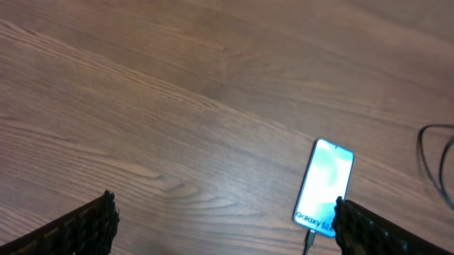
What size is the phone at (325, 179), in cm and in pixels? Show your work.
True span ≈ 15.5 cm
Opposite edges: (313, 229), (335, 144)
Span in the image = √((335 − 313)² + (229 − 144)²) = 88 px
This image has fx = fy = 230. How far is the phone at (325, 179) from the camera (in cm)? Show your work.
Distance = focal length × true span / span in the image = 230 × 15.5 / 88 = 40.5 cm
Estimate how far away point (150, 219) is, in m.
0.36
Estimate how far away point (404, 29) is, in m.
0.55
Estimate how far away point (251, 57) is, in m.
0.48
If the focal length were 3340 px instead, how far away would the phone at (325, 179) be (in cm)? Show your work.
Distance = focal length × true span / span in the image = 3340 × 15.5 / 88 = 588.3 cm
